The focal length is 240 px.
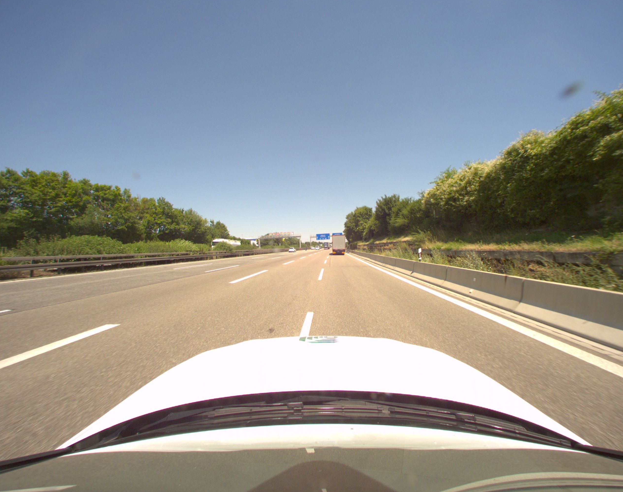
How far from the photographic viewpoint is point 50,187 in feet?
117

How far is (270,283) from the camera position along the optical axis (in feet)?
34.2

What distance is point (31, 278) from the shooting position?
1314 cm

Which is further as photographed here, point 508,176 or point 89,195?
point 89,195

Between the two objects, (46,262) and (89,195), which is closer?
(46,262)

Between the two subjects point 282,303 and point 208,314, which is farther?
point 282,303

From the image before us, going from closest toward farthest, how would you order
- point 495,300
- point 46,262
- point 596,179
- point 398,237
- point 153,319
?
1. point 153,319
2. point 495,300
3. point 596,179
4. point 46,262
5. point 398,237

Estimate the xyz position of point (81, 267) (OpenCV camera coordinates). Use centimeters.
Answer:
(-1522, 138, 1597)

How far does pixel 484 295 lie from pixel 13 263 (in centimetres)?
2136

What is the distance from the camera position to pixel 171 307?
6.43 m

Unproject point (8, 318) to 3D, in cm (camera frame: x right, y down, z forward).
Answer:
(-689, 163, 551)

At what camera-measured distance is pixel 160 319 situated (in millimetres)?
5322

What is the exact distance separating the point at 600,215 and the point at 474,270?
3240 millimetres

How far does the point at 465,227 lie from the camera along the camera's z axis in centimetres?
1365

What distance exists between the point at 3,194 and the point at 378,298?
47.5 metres

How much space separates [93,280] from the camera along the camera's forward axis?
1218cm

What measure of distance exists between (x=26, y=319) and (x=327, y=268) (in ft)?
48.6

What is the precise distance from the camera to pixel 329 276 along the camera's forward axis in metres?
13.0

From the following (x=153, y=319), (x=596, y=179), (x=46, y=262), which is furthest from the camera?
(x=46, y=262)

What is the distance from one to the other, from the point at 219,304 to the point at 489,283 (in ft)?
24.7

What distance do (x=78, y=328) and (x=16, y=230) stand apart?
144ft

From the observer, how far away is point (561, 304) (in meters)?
4.43

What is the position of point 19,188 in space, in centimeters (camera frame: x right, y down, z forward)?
(-3850, -745, 3200)
